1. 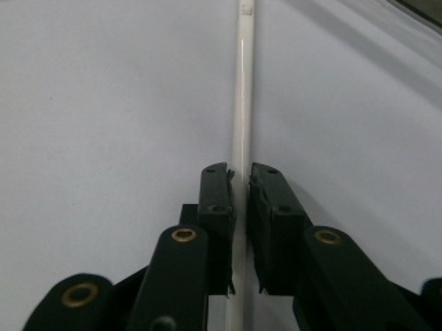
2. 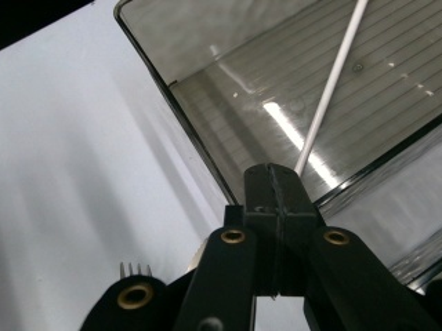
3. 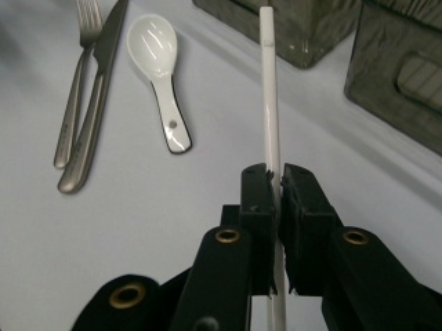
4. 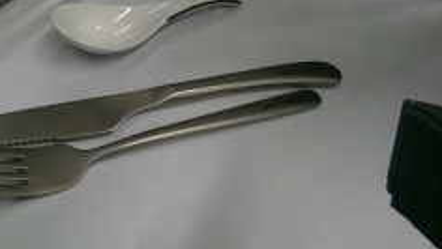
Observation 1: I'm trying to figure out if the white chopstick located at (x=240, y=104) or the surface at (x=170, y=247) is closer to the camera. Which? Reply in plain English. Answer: Between the white chopstick located at (x=240, y=104) and the surface at (x=170, y=247), the one closer to the camera is the surface at (x=170, y=247).
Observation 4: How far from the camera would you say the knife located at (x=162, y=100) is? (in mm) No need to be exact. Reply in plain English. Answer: Measured from the camera, the knife located at (x=162, y=100) is 204 millimeters away.
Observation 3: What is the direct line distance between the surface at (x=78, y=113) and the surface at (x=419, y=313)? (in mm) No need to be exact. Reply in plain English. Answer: Going straight from the surface at (x=78, y=113) to the surface at (x=419, y=313) covers 269 millimeters.
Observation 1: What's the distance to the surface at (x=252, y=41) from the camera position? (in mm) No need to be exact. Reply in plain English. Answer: Seen from the camera, the surface at (x=252, y=41) lies at a depth of 127 millimeters.
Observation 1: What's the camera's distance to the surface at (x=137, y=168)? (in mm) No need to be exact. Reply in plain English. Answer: From the lens, the surface at (x=137, y=168) is about 111 millimeters away.
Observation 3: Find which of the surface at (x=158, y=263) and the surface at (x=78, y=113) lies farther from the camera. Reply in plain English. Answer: For the surface at (x=158, y=263) versus the surface at (x=78, y=113), the deeper object is the surface at (x=78, y=113).
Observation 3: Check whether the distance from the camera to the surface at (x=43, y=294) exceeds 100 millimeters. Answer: Yes
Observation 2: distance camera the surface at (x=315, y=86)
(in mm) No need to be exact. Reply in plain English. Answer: The surface at (x=315, y=86) sits 215 millimeters from the camera.
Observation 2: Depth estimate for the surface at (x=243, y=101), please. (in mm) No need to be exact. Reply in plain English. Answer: The z-distance from the camera to the surface at (x=243, y=101) is 223 millimeters.
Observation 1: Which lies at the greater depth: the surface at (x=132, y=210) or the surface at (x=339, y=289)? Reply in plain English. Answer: Of the surface at (x=132, y=210) and the surface at (x=339, y=289), the more distant from the viewpoint is the surface at (x=132, y=210).
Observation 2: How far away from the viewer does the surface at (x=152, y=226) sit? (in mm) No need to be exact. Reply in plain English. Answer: Seen from the camera, the surface at (x=152, y=226) lies at a depth of 201 millimeters.
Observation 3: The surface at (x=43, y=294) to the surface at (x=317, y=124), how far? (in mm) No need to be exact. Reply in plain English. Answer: Going straight from the surface at (x=43, y=294) to the surface at (x=317, y=124) covers 207 millimeters.
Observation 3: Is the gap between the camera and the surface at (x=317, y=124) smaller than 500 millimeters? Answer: Yes
